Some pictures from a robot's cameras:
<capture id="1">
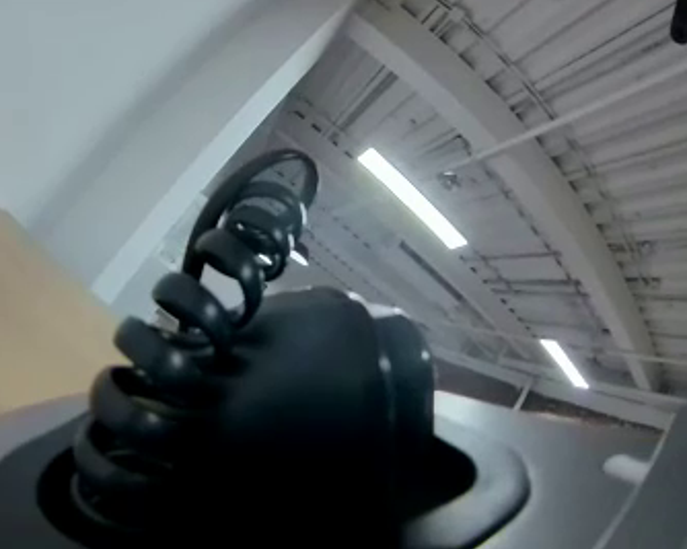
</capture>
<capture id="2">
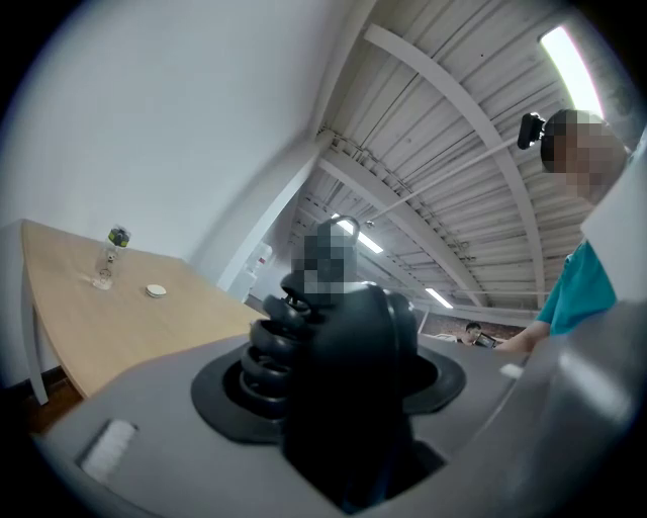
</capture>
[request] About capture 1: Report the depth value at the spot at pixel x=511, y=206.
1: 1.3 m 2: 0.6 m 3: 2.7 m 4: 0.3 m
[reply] 3
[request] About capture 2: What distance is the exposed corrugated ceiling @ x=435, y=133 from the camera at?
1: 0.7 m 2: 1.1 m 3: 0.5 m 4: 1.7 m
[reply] 2
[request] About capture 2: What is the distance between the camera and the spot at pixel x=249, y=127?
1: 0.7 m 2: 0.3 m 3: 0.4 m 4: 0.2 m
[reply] 1
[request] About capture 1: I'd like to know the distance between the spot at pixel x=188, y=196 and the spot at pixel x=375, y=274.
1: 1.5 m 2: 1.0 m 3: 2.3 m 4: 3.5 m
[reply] 4
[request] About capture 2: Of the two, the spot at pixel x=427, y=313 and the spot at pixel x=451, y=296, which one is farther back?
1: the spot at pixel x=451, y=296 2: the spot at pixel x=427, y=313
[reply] 2
